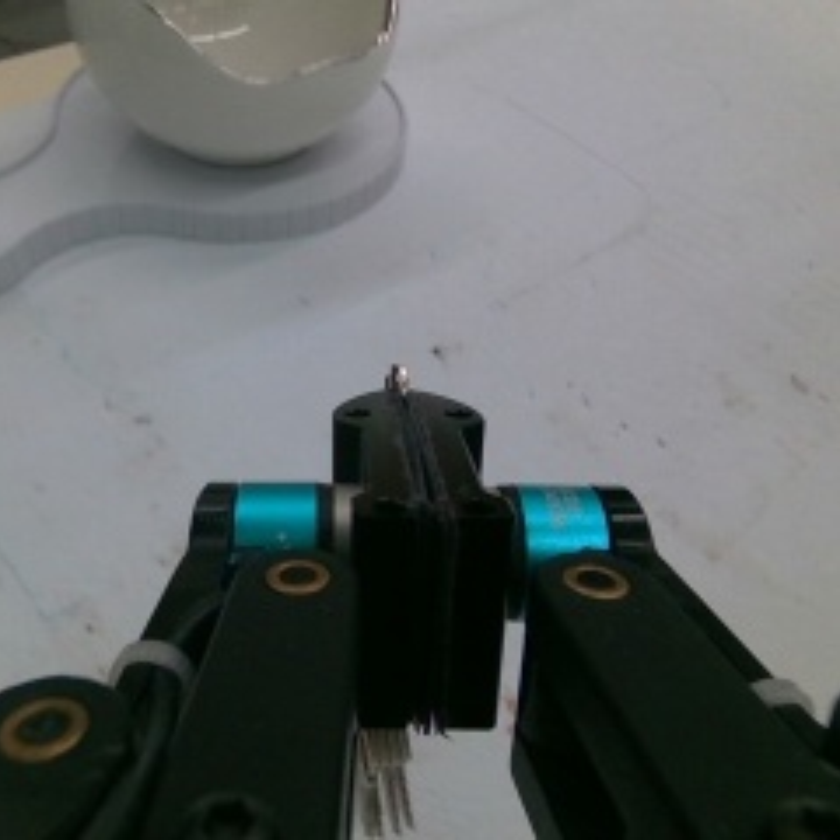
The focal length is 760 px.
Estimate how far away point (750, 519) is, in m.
0.26
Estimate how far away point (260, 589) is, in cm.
7.1
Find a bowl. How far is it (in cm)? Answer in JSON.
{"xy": [239, 78], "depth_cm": 27.7}
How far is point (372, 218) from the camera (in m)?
0.35
